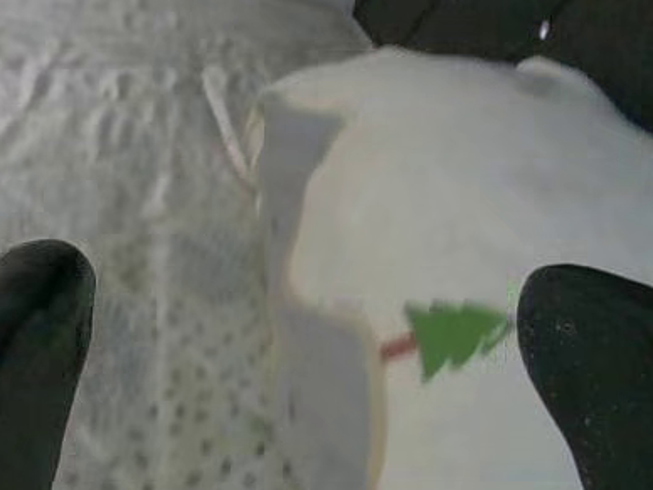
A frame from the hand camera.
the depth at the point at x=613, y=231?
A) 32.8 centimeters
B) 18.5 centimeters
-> A)
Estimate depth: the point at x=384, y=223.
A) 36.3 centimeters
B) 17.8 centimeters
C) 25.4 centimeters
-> A)
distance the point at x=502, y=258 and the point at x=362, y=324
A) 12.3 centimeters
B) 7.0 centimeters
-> B)
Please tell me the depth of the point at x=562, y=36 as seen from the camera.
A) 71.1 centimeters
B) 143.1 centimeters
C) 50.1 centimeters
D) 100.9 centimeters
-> A)
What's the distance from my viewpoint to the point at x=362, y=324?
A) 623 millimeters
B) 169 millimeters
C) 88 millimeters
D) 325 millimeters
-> D)
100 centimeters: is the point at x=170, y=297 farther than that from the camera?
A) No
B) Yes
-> A)
